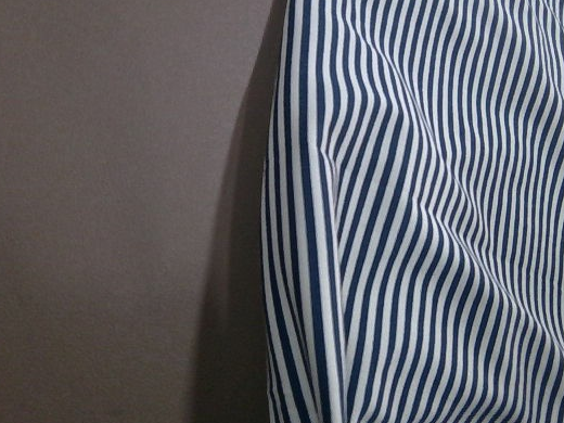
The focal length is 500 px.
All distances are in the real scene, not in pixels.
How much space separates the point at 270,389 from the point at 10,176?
0.108m

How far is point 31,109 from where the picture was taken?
163 mm

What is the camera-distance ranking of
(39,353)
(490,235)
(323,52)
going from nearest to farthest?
(39,353), (323,52), (490,235)

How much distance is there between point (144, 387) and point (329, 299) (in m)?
0.066

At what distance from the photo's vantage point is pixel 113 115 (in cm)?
17.3

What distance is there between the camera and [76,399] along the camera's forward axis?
15.5cm

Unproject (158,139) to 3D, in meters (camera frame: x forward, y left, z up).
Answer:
(0.178, 0.043, 0.025)

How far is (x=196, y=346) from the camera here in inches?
6.80

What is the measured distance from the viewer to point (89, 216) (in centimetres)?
16.5

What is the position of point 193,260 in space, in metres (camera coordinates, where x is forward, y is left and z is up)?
(0.177, 0.031, -0.017)

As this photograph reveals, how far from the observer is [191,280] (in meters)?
0.175

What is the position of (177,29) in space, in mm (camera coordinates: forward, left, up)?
(189, 39, 67)

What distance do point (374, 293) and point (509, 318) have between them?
74mm

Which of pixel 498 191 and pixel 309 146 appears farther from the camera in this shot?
pixel 498 191

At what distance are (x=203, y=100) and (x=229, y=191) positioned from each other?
35mm

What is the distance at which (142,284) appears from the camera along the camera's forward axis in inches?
6.61

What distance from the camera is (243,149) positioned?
0.632 ft

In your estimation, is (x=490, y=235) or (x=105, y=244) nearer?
(x=105, y=244)

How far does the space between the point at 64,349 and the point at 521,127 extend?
232mm

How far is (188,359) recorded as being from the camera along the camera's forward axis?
17.1cm

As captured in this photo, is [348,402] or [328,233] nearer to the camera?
[328,233]

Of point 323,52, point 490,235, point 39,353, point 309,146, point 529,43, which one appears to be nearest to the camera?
point 39,353

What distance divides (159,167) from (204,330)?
58 mm
